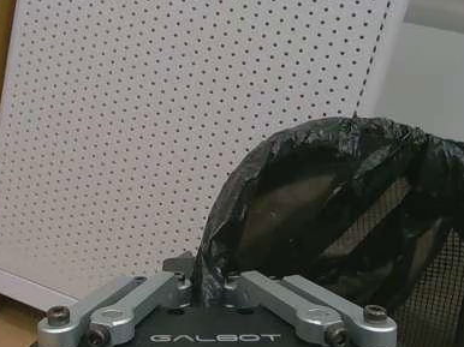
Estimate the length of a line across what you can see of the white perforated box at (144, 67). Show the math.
Physical size ≈ 53.6 cm
Opposite edges: (10, 46), (372, 105)
Size in the image = √((372 - 10)² + (105 - 46)²) = 367 px
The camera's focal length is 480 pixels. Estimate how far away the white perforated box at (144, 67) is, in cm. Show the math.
Distance = focal length × physical size / size in the image = 480 × 53.6 / 367 = 70.1 cm
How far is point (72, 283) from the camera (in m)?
0.77
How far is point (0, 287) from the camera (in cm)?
81.2
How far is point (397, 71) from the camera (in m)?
1.00
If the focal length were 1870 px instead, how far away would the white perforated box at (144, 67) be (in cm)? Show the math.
Distance = focal length × physical size / size in the image = 1870 × 53.6 / 367 = 273.1 cm
